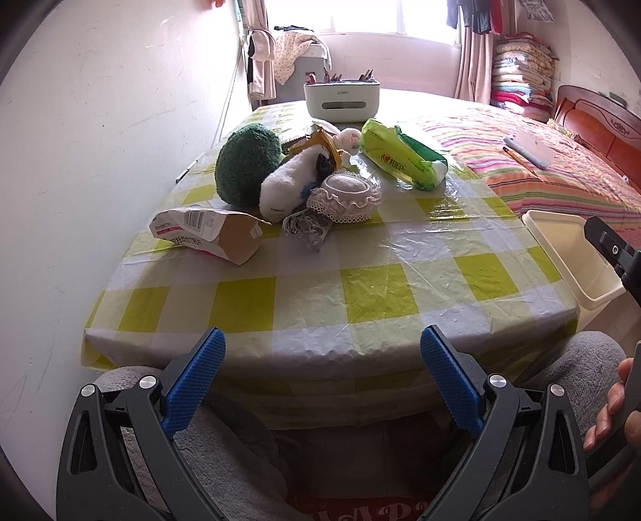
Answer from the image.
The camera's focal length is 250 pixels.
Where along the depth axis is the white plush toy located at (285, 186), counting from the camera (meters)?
0.229
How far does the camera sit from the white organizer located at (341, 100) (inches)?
20.9
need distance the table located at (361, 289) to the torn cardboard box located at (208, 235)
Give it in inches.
5.1
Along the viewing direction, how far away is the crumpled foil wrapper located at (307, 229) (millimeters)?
243
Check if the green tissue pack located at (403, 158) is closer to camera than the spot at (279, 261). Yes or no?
no
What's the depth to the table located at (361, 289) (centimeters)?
20.2
